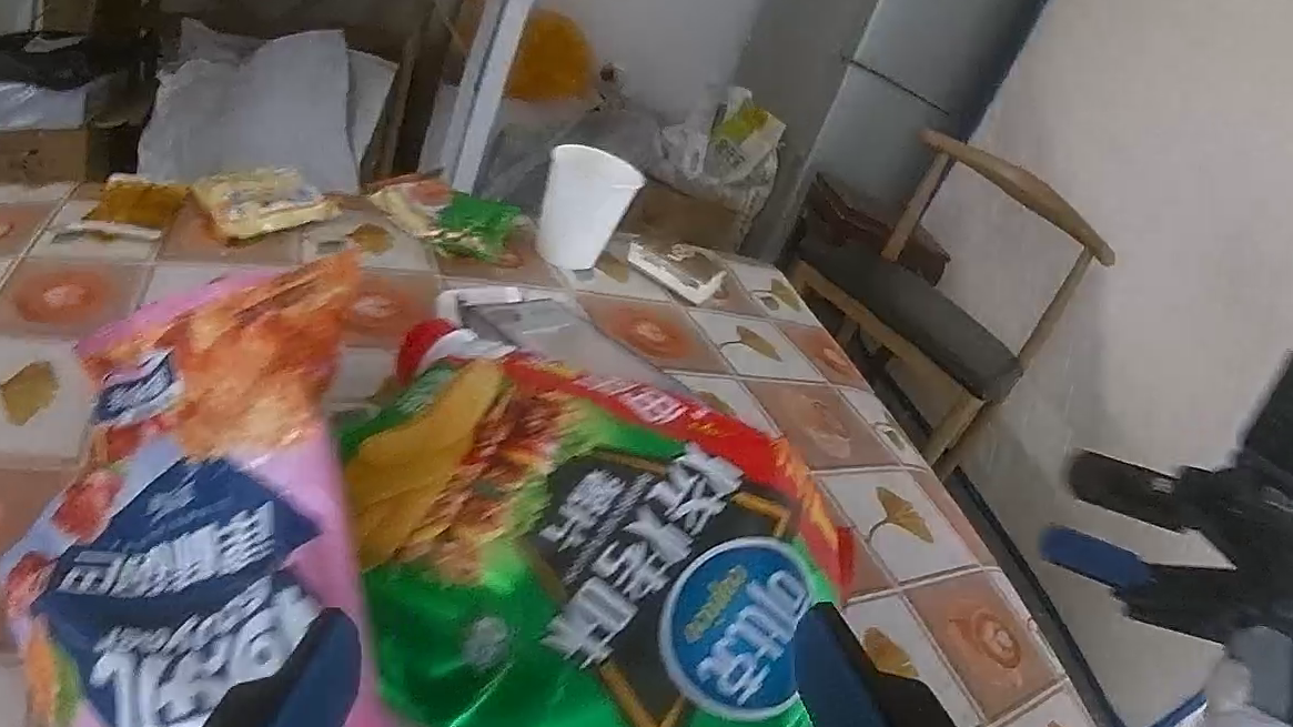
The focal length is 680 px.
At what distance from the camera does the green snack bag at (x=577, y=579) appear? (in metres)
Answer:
Its depth is about 0.203 m.
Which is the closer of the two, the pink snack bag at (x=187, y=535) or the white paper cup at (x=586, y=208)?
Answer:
The pink snack bag is nearer the lens.
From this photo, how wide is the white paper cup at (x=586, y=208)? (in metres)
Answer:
My estimate is 0.064 m.
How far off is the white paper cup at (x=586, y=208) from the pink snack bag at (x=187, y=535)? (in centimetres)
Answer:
About 39.0 cm apart.
